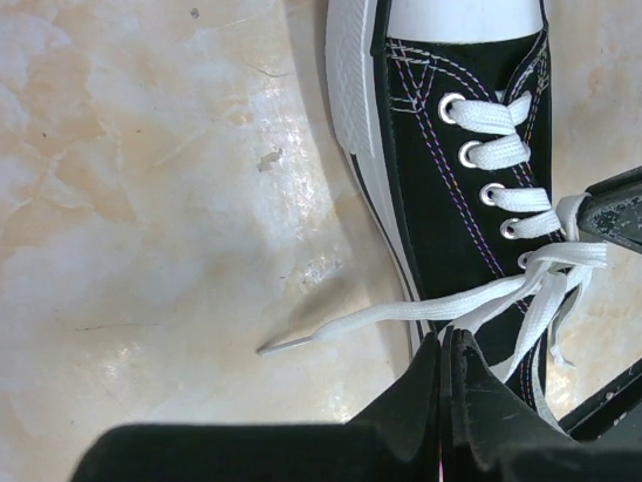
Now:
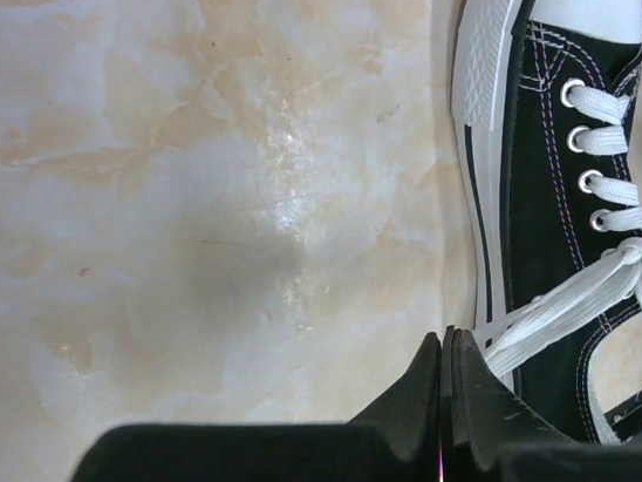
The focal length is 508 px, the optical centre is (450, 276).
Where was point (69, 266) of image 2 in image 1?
out of view
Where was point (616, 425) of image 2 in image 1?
[610, 401]
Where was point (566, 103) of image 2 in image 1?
[448, 120]
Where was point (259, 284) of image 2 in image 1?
[160, 356]
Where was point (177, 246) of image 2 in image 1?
[57, 340]
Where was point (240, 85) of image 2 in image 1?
[88, 169]
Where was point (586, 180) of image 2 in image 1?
[488, 193]
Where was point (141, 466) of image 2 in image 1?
on the gripper
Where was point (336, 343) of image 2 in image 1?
[262, 393]
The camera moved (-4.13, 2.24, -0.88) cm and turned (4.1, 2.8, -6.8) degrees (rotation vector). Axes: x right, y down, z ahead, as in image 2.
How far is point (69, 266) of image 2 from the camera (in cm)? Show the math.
Same point in image 1: out of view, so can't triangulate
Estimated depth ≈ 12.6 cm
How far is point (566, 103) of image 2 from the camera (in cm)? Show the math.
Same point in image 1: (448, 120)
Lens distortion: small
With the camera's turn undone = (448, 120) rotated by (-4.1, -2.8, 6.8) degrees = (440, 158)
Parallax in x = 440 - 566 = -126 px
Pixels from centre = 440 - 450 = -10 px
Depth = (focal length · move right - pixels from centre · move ahead) / parallax = (508 · (-4.13) - (-10) · (-0.88)) / (-126) = (-2098.04 - 8.8) / (-126) = -2106.84 / (-126) = 16.7 cm
